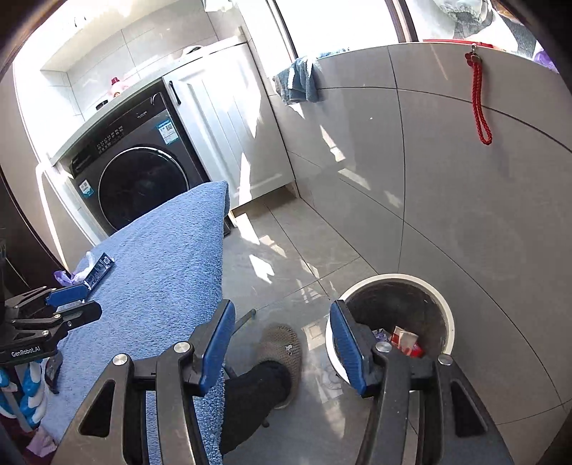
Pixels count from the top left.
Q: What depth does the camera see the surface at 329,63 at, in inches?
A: 14.7in.
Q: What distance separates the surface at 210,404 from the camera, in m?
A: About 0.162m.
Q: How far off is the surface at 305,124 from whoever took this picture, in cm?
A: It's about 69.1cm away.
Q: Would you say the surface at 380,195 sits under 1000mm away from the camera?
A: Yes.
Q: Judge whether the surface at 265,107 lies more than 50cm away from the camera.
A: Yes.
